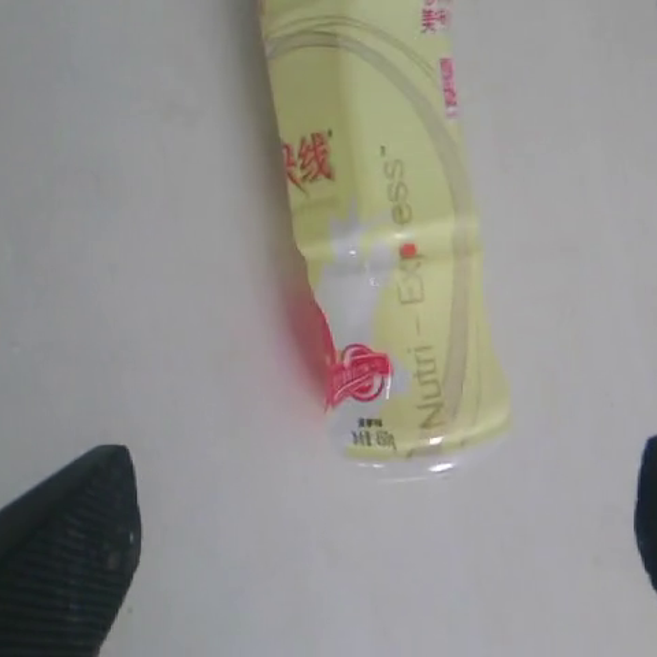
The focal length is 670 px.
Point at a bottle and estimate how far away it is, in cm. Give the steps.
Location: (382, 247)
Opposite edges: (294, 238), (472, 210)
Size in pixels = sqrt((472 - 294)^2 + (238 - 210)^2) = 180 px
Real size ≈ 5.8 cm
Distance = focal length * real size / size in pixels = 670 * 5.8 / 180 = 21.6 cm
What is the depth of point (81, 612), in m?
0.100
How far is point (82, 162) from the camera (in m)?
0.232
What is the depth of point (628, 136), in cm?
31.2
